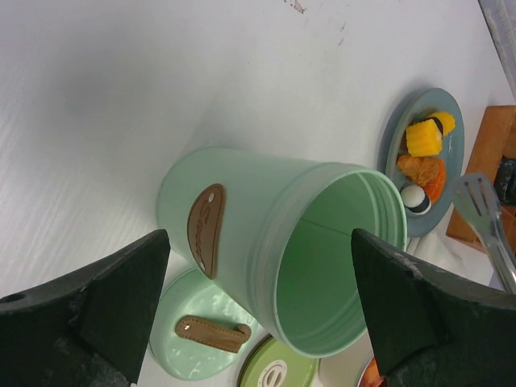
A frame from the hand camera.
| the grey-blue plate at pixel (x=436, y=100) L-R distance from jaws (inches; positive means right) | 10.0 |
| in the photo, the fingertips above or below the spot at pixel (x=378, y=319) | above |
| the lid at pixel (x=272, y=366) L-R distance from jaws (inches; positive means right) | 0.5 |
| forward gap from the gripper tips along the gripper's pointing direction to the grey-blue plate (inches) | 12.0 |
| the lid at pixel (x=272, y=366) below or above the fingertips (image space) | below |
